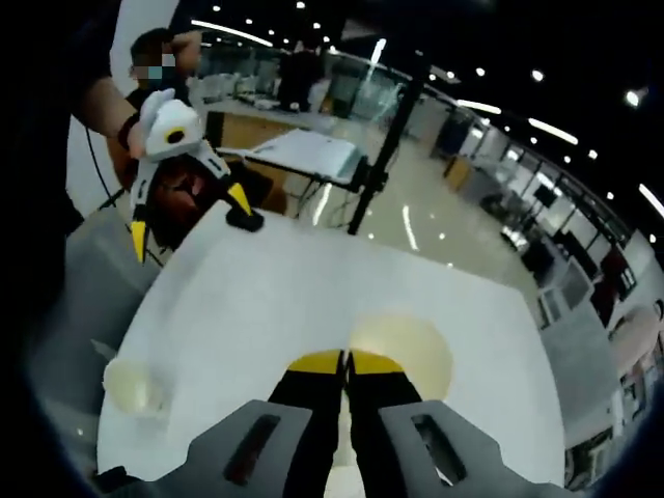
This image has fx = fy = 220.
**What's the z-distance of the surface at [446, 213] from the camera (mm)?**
3353 millimetres from the camera.

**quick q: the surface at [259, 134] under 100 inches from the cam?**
yep

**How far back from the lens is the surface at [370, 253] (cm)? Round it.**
The camera is 57 centimetres from the surface at [370, 253].

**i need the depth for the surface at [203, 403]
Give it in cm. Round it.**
Estimated at 21 centimetres.

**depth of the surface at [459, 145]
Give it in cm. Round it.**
The depth is 448 centimetres.

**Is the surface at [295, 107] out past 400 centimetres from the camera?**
nope

